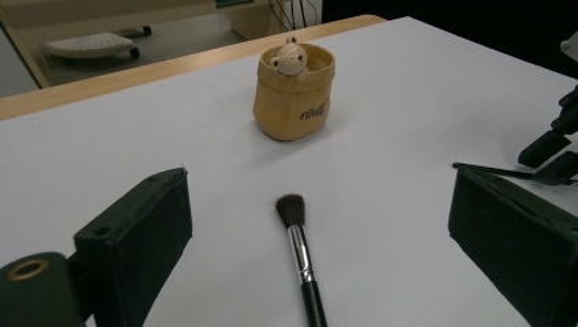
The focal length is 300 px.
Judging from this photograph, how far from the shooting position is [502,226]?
0.07m

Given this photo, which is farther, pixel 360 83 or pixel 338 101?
pixel 360 83

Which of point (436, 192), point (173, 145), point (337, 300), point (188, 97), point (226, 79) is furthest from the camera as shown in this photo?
point (226, 79)

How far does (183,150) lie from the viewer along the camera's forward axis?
0.994 ft

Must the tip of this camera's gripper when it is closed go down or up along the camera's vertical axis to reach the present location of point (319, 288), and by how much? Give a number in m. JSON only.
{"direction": "down", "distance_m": 0.081}

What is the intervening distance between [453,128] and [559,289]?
1.088 feet

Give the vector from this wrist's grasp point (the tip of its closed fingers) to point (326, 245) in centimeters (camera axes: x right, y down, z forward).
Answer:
(1.9, 5.7, 11.9)

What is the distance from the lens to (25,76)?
3.690 feet

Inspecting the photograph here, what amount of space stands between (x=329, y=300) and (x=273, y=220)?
7.7 centimetres

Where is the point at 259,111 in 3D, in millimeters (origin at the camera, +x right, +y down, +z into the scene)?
(-31, -55, 311)

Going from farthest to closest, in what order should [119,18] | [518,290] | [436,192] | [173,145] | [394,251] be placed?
[119,18] → [173,145] → [436,192] → [394,251] → [518,290]

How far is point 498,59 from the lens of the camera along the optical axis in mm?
506

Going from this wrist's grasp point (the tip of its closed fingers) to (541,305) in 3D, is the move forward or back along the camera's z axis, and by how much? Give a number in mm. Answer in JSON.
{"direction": "back", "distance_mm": 48}

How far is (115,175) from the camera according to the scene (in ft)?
0.90

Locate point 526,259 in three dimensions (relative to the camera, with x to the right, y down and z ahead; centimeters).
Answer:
(5.5, 2.2, 6.8)

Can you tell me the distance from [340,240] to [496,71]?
0.43 metres

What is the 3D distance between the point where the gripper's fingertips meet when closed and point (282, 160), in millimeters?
188

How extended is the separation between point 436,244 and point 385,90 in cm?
24.1

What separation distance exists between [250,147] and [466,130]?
259 mm

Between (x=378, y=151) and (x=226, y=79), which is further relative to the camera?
(x=226, y=79)

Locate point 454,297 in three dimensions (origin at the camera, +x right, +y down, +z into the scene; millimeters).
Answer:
(117, 95, 207)

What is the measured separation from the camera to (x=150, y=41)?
1922 mm

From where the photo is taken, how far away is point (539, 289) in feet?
0.21

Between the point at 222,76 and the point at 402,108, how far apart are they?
0.811ft

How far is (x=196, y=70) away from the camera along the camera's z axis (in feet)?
1.52

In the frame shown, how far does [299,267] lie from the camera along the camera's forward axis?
8.29 inches

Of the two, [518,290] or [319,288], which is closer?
[518,290]
